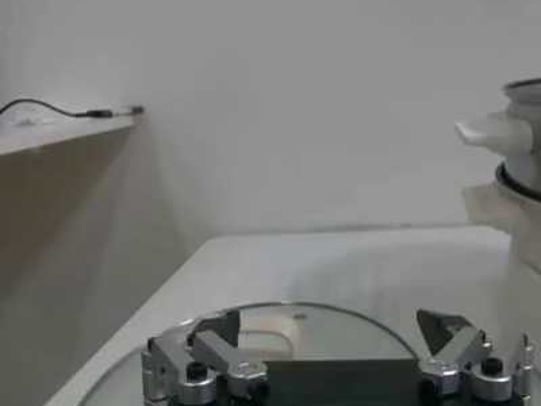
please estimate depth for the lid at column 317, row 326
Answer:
0.43 m
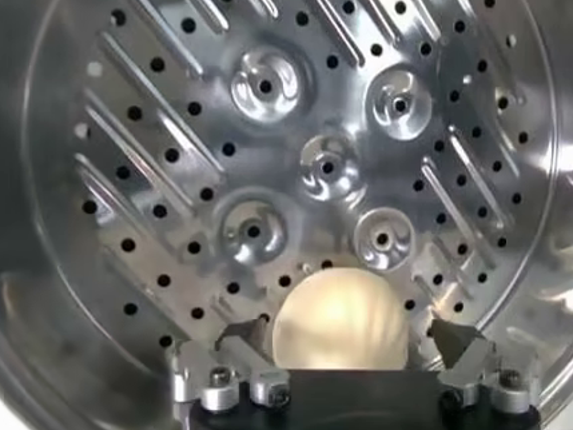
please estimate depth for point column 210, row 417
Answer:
0.14 m
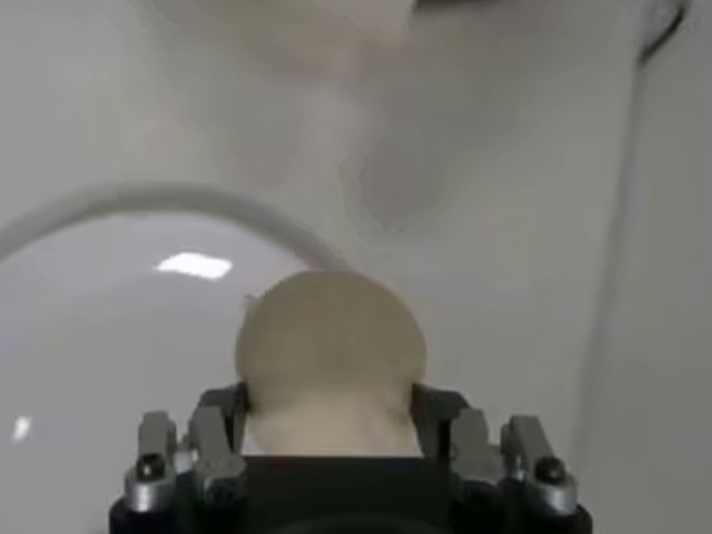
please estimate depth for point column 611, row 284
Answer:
0.50 m
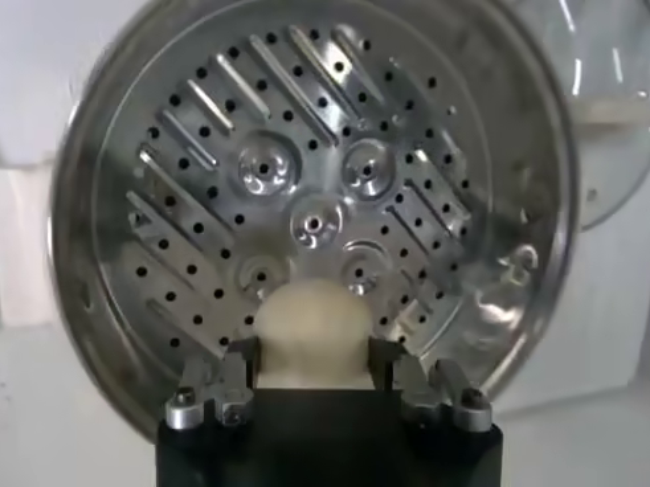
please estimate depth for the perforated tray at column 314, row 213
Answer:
0.29 m
